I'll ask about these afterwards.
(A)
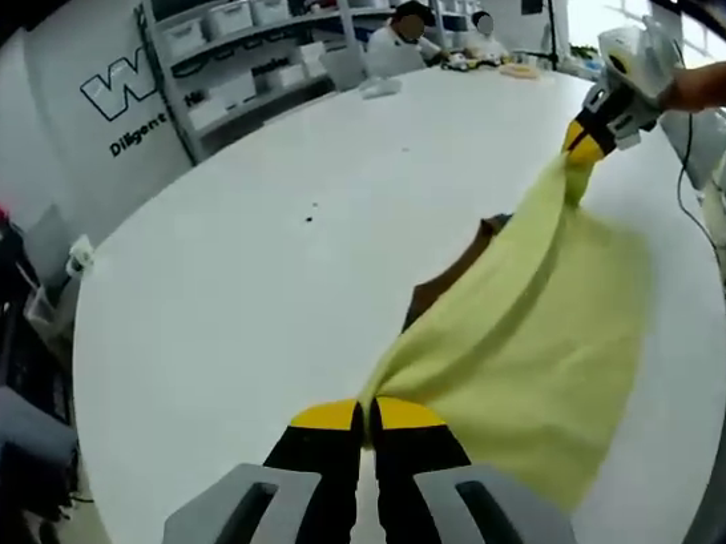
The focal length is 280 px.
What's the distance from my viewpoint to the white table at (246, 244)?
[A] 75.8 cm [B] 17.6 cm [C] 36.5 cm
C
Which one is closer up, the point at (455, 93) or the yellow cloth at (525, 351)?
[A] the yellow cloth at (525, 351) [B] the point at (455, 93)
A
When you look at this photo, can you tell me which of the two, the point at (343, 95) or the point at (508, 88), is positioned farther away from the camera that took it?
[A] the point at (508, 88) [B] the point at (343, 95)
B
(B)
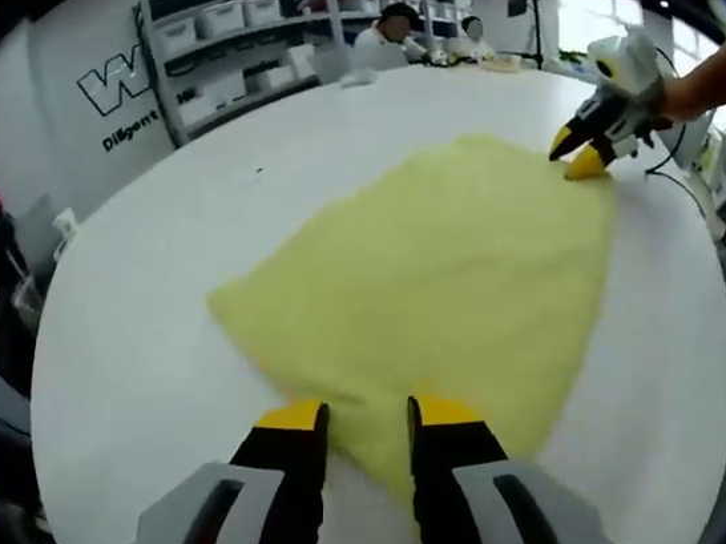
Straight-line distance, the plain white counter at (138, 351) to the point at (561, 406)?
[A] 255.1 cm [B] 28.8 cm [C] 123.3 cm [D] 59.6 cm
B
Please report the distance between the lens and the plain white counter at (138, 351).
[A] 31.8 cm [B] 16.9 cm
B
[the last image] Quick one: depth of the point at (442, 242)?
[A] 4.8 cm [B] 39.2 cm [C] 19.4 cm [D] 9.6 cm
C
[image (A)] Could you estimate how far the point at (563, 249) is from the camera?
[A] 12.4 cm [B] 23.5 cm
B
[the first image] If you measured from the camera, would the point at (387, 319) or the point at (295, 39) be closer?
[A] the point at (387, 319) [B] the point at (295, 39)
A
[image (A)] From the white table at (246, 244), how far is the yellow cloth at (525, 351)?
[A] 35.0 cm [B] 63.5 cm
A
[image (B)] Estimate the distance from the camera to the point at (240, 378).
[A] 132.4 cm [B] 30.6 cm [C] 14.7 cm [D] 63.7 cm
C
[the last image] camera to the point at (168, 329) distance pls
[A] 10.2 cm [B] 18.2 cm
B
